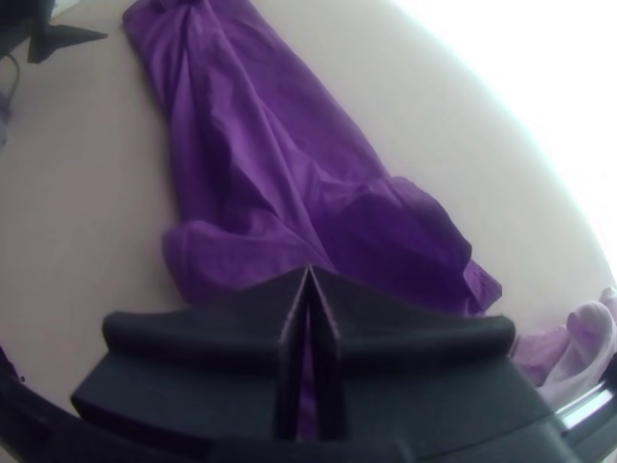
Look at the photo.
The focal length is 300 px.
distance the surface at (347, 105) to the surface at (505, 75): 34.4 centimetres.
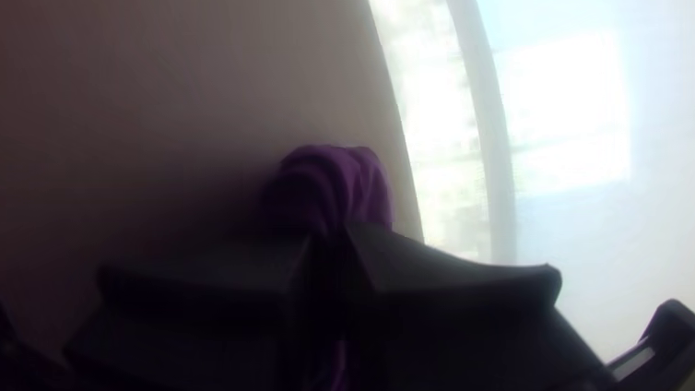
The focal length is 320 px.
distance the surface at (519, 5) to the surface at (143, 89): 61.5 centimetres.
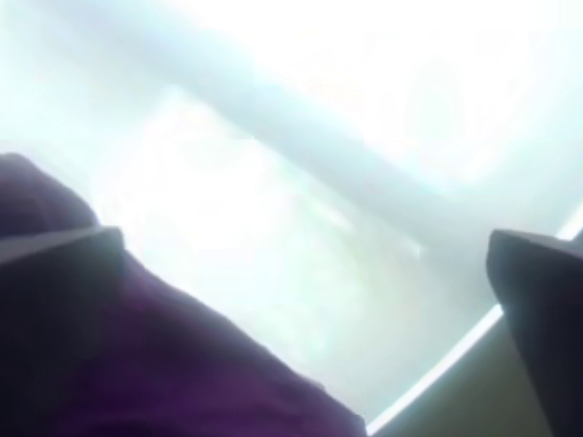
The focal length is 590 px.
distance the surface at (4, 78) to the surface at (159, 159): 19.5 centimetres.
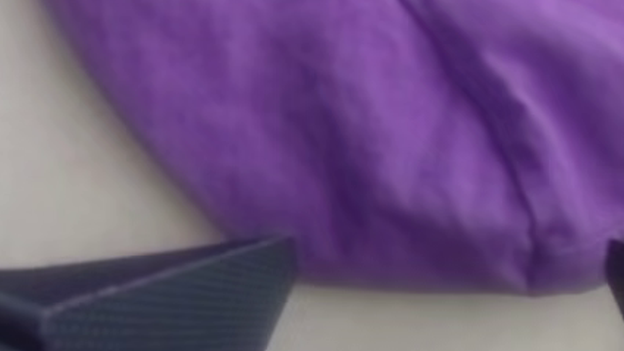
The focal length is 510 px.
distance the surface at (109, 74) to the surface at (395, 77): 8.5 centimetres.
